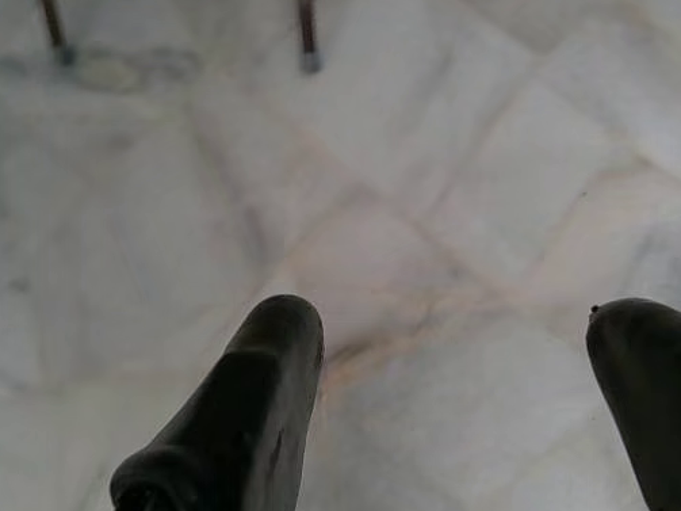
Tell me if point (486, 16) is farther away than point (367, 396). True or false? true
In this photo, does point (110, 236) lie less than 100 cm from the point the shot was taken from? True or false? true
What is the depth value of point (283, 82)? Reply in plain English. Roughly 83.6 cm.
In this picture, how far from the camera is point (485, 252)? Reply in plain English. Maybe 68.9 cm.
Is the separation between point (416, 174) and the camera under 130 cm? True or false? true
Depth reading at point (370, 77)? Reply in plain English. Depth: 81.1 cm.
